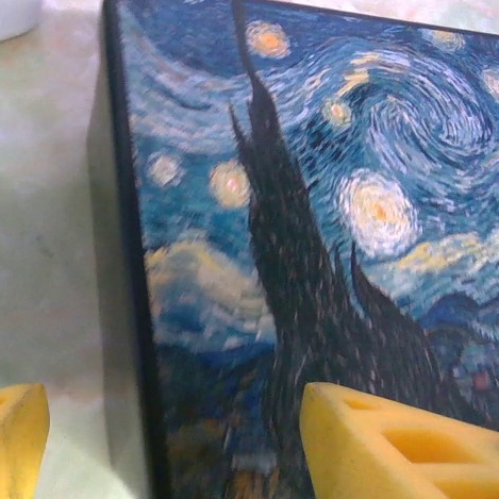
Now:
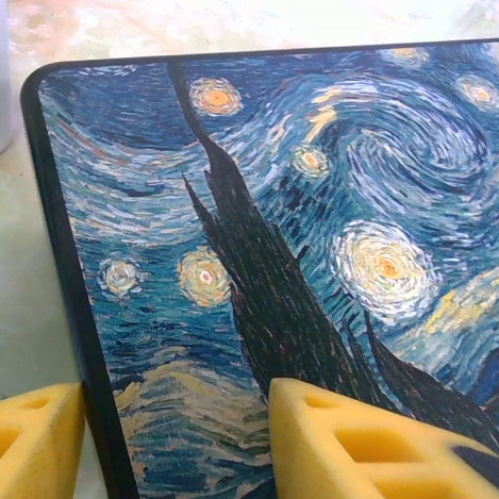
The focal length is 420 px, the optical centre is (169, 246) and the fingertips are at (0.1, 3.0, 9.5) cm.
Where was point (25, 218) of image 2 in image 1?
[52, 93]
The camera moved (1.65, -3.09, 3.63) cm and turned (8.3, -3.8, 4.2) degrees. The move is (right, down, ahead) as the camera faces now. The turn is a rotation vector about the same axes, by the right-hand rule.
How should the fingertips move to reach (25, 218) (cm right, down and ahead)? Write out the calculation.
Match in image 1: (52, 93)
Lens distortion: small
Without the rotation = (52, 93) rotated by (-8.3, 3.8, -4.2) degrees = (77, 168)
Shift in x = 77 - 25 = 52 px
Pixels from centre = 77 - 169 = -92 px
Depth = (focal length * move right - pixels from centre * move ahead) / shift = (420 * 1.65 - (-92) * 3.63) / 52 = (693 - (-333.96)) / 52 = 1026.96 / 52 = 19.7 cm
Right of the camera = (x - centre x) * depth / focal length = (25 - 169) * 19.7 / 420 = -6.8 cm
Down from the camera = (y - centre y) * depth / focal length = (218 - 246) * 19.7 / 420 = -1.3 cm
Offset = (right, down, depth) - fingertips = (-6.8, -1.3, 19.7) - (0.1, 3.0, 9.5) = (-6.9, -4.3, 10.2) cm
Between the fingers? no
